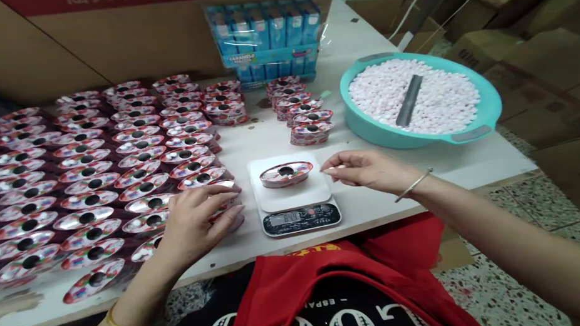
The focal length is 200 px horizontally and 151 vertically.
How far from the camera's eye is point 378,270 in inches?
6.32

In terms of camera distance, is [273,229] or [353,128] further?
[353,128]

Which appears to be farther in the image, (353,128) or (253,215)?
(353,128)

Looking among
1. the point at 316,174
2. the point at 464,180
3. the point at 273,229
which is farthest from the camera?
the point at 464,180

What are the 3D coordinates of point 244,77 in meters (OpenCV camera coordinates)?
(-0.113, -0.279, 0.493)

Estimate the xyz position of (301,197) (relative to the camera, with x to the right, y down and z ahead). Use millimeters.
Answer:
(21, 86, 362)

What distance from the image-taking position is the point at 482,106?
41.3cm

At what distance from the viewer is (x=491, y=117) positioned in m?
0.39

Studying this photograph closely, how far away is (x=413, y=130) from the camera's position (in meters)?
0.39

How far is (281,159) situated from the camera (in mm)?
398

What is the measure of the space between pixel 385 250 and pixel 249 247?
281 millimetres

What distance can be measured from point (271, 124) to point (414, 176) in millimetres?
355

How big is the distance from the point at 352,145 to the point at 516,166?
0.37m

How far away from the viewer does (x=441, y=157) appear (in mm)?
444

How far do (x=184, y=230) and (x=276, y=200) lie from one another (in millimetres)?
169

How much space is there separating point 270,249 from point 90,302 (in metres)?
0.31

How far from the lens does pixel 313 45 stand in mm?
443

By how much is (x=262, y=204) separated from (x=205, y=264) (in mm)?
171

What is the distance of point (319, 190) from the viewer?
14.55 inches

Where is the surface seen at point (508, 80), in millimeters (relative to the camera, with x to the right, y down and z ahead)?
(1326, -661, 1258)

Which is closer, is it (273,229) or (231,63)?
(273,229)

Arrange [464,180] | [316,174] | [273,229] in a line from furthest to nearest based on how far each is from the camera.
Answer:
[464,180]
[316,174]
[273,229]

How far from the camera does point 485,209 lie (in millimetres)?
190
